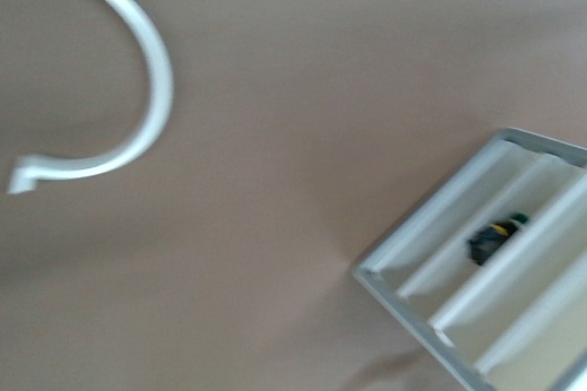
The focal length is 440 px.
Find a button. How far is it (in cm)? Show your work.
Location: (493, 239)
Edge pixels: (469, 257), (517, 212)
Apparent size = √((517 − 469)² + (257 − 212)²) = 66 px
True size ≈ 8.0 cm
Depth = focal length × true size / apparent size = 440 × 8.0 / 66 = 53.3 cm
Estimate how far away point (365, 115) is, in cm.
48.3
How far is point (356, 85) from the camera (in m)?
0.46
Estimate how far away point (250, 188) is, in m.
0.46
